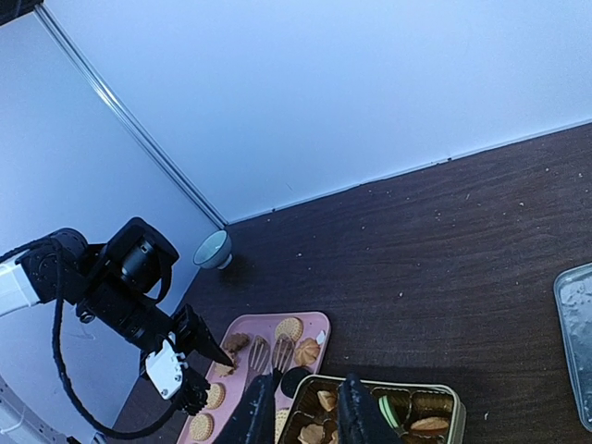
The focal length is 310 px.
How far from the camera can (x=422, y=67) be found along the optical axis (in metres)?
0.475

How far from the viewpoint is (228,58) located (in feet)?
1.914

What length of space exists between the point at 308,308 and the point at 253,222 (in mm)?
407

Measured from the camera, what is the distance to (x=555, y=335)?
0.238 metres

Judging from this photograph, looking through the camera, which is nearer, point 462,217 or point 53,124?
point 462,217

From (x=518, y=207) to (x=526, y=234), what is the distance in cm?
5.5

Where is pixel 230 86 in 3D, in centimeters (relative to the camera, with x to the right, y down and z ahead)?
(-15.2, -29.1, 63.1)

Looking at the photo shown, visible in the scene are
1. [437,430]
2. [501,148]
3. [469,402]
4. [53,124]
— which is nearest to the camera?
[437,430]

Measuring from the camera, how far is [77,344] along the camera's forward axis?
0.569 meters

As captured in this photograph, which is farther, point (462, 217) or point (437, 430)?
point (462, 217)

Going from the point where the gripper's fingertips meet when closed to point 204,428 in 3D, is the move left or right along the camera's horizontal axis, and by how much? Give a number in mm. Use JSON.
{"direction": "left", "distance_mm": 149}

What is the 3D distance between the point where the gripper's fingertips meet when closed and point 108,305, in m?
0.294

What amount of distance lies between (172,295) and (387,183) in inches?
24.81

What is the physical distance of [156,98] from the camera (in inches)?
28.20

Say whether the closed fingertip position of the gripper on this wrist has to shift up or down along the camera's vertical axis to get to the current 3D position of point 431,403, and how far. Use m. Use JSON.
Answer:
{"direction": "down", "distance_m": 0.122}

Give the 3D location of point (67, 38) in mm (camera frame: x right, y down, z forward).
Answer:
(-674, -526, 627)

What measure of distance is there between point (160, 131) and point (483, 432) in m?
0.929

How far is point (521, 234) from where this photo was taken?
1.148ft

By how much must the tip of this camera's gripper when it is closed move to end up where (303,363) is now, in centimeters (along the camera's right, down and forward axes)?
(0.3, 14.6, 31.6)

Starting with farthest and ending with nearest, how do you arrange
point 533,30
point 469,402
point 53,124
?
point 53,124 → point 533,30 → point 469,402

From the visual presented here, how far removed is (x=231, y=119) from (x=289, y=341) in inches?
19.91

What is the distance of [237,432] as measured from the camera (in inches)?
2.37

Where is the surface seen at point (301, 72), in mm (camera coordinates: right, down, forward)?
(1, -284, 560)

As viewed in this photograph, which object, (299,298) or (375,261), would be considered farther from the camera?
(299,298)

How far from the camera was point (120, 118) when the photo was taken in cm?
76.9

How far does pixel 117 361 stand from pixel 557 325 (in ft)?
2.832

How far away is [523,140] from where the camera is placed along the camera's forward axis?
18.35 inches
